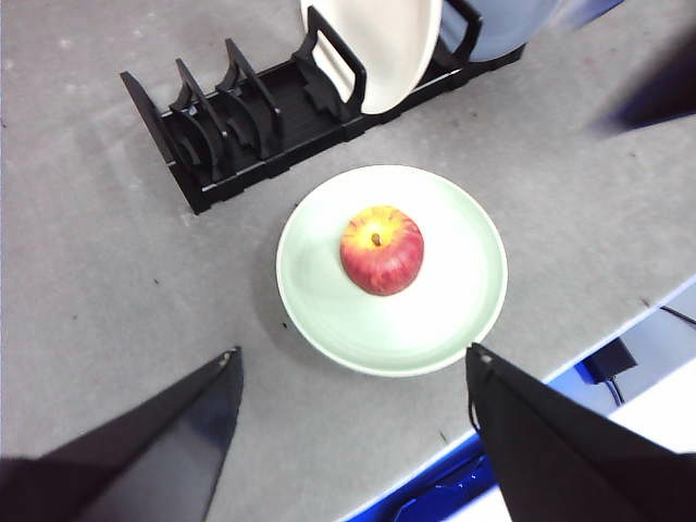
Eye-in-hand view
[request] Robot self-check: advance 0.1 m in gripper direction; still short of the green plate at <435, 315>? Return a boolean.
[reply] true
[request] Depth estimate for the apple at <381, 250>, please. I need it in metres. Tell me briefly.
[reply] 0.389 m from the camera.
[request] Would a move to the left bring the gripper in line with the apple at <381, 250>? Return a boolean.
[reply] false
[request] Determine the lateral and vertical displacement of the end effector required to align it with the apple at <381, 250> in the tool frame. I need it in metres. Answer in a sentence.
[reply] Aligning the claw with the apple at <381, 250> in gripper coordinates takes 0.020 m right and 0.056 m down.
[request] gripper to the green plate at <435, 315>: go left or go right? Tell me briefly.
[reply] The green plate at <435, 315>? right.
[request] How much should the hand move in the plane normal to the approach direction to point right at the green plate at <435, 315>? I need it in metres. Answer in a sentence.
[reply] The gripper should go 0.069 m right and 0.122 m down.
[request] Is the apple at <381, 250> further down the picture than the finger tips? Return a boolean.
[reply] False.
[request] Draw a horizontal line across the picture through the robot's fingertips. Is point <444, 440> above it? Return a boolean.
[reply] False.
